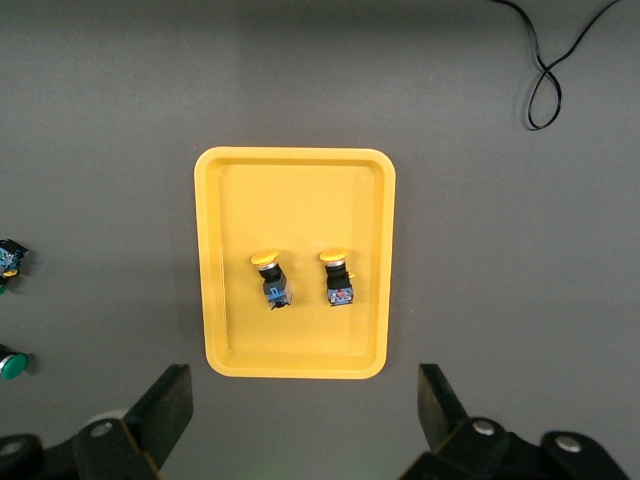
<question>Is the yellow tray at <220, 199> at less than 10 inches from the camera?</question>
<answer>No.</answer>
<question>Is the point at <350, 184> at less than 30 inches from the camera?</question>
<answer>Yes.</answer>
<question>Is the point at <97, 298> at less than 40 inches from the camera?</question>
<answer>Yes.</answer>
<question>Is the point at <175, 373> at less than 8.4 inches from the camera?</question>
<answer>Yes.</answer>
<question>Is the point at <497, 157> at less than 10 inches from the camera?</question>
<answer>No.</answer>
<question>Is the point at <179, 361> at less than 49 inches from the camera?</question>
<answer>Yes.</answer>
